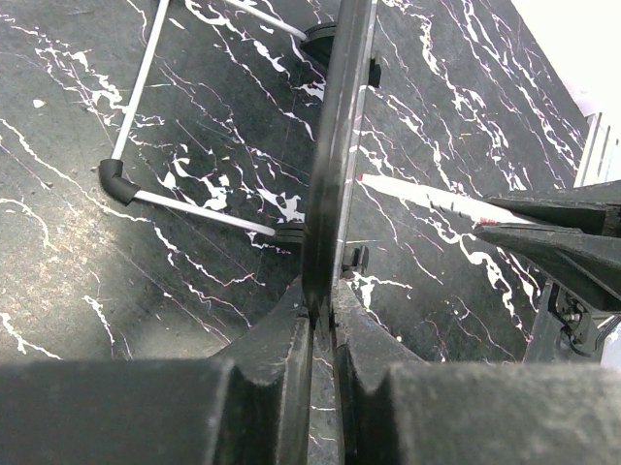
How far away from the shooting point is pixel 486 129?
452mm

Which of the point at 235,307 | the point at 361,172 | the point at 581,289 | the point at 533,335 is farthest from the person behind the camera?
the point at 533,335

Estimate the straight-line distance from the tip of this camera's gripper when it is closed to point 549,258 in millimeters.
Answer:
122

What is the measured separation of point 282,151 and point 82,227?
0.448 feet

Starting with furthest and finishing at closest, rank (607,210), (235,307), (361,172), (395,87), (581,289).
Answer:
(395,87) → (361,172) → (235,307) → (581,289) → (607,210)

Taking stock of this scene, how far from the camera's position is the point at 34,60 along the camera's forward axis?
224mm

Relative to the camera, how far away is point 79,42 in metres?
0.238

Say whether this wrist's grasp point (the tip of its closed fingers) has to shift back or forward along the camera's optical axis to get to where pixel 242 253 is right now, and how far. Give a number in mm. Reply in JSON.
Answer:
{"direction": "forward", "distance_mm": 115}

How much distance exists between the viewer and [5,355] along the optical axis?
19.0 centimetres

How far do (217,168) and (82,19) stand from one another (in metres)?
0.110

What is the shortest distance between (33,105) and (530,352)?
449 millimetres

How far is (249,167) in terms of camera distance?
0.280 m

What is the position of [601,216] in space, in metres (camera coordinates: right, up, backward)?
(0.132, 0.007, -0.183)

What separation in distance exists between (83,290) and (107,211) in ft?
0.140

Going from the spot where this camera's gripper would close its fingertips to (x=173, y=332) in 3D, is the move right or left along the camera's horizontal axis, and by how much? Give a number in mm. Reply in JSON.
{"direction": "left", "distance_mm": 79}

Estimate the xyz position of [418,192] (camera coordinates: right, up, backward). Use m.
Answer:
(0.054, 0.020, -0.207)

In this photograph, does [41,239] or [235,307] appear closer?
[41,239]

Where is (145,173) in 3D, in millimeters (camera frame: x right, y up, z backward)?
(-94, 33, -242)

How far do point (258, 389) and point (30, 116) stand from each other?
0.235 metres

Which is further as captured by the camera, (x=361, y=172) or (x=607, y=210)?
(x=361, y=172)

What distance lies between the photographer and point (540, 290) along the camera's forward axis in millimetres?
442

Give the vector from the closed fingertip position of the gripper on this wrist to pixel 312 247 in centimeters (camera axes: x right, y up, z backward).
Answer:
(-0.3, 1.6, 5.2)

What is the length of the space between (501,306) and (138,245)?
12.97 inches

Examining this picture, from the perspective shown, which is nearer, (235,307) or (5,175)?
(5,175)

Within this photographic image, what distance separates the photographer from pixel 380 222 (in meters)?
0.333

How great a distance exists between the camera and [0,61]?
216mm

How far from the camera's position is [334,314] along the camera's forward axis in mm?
105
